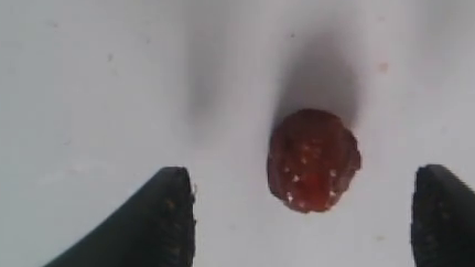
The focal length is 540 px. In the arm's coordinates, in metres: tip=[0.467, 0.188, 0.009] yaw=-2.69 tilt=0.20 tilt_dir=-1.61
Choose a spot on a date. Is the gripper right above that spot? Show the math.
Date: at (312, 159)
Where the gripper would land: (304, 199)
Error right in the image ≈ 0.002 m
Error up in the image ≈ 0.009 m
Image right, in the arm's axes = (cos(yaw), sin(yaw)) = (cos(-2.69), sin(-2.69)) = (-0.900, -0.436)
Image up, in the arm's axes = (-sin(yaw), cos(yaw)) = (0.436, -0.900)
Move = error right × image right + error up × image up = 0.002 × (-0.900, -0.436) + 0.009 × (0.436, -0.900) = (0.002, -0.009) m
Goal = tip + move = (0.467, 0.188) + (0.002, -0.009) = (0.469, 0.179) m
Distance to move = √(0.002² + (-0.009)²) = 0.009 m
Lined up (within 0.02 m)? 0.009 < 0.02, so yes
